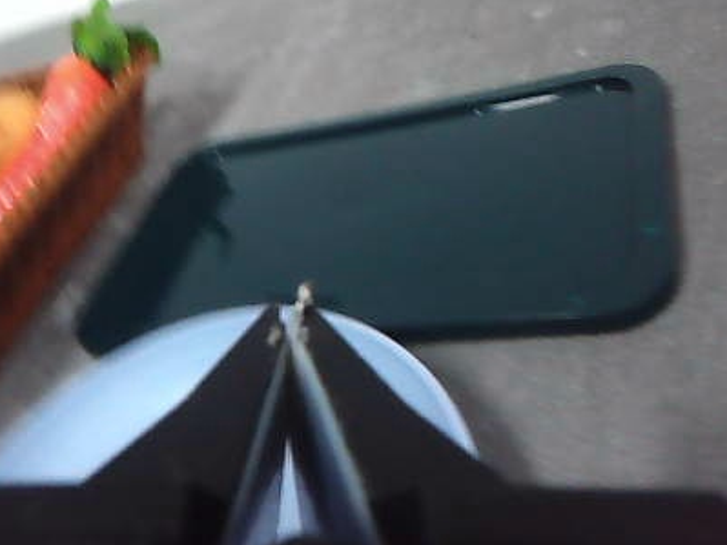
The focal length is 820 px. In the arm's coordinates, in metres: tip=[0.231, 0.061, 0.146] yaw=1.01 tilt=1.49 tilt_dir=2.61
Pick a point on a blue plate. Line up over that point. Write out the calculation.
Blue plate: pixel (113, 416)
Spot straight below the gripper: below the picture
Gap right in the picture ≈ -0.120 m
Gap up in the picture ≈ 0.151 m
Picture right, in the arm's axes = (cos(yaw), sin(yaw)) = (cos(1.01), sin(1.01)) = (0.532, 0.847)
Picture up, in the arm's axes = (-sin(yaw), cos(yaw)) = (-0.847, 0.532)
Move = gap right * picture right + gap up * picture up = -0.120 * (0.532, 0.847) + 0.151 * (-0.847, 0.532) = (-0.192, -0.021) m
Goal = tip + move = (0.231, 0.061) + (-0.192, -0.021) = (0.039, 0.040) m
Distance to move = sqrt((-0.192)^2 + (-0.021)^2) = 0.193 m
Lined up before moving (within 0.02 m)? 0.193 >= 0.02, so no
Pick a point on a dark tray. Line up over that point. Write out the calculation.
Dark tray: pixel (421, 206)
Spot straight below the gripper: below the picture
Gap right in the picture ≈ 0.019 m
Gap up in the picture ≈ 0.221 m
Picture right, in the arm's axes = (cos(yaw), sin(yaw)) = (cos(1.01), sin(1.01)) = (0.532, 0.847)
Picture up, in the arm's axes = (-sin(yaw), cos(yaw)) = (-0.847, 0.532)
Move = gap right * picture right + gap up * picture up = 0.019 * (0.532, 0.847) + 0.221 * (-0.847, 0.532) = (-0.177, 0.134) m
Goal = tip + move = (0.231, 0.061) + (-0.177, 0.134) = (0.054, 0.195) m
Distance to move = sqrt((-0.177)^2 + 0.134^2) = 0.222 m
Lined up before moving (within 0.02 m)? 0.222 >= 0.02, so no
